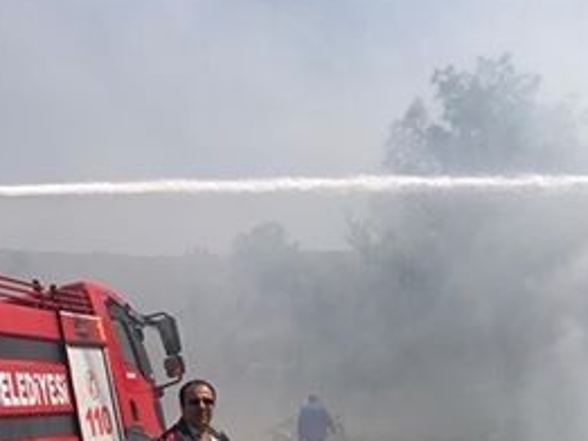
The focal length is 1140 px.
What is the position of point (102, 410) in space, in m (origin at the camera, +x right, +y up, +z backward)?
(-1.58, -1.57, -9.37)

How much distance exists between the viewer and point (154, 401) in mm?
10944

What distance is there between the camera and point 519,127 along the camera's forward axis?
36956 millimetres

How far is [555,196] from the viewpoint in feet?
104

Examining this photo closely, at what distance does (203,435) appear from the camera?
6.22m

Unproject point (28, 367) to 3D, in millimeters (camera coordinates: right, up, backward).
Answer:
(-1888, -1051, -8120)

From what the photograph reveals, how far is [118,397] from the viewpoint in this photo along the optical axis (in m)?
9.82

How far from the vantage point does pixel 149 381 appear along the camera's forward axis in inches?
431

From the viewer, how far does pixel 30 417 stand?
25.9 ft

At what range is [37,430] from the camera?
26.1 feet

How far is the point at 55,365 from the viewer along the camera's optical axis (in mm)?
8639
